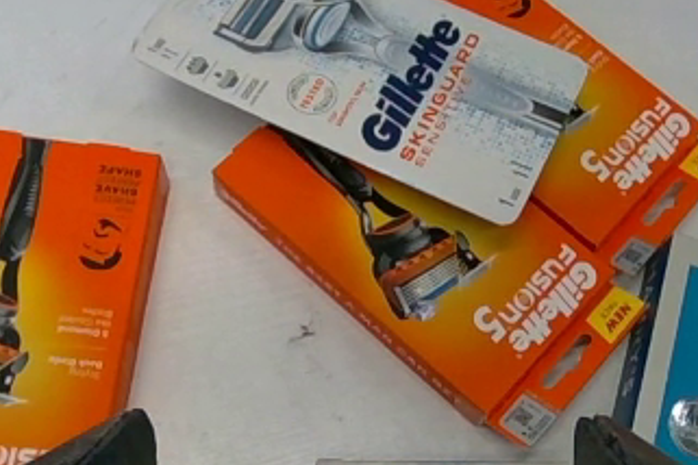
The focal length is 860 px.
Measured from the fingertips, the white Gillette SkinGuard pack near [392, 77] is 29 centimetres away.
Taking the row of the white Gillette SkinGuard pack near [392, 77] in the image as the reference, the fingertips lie below it.
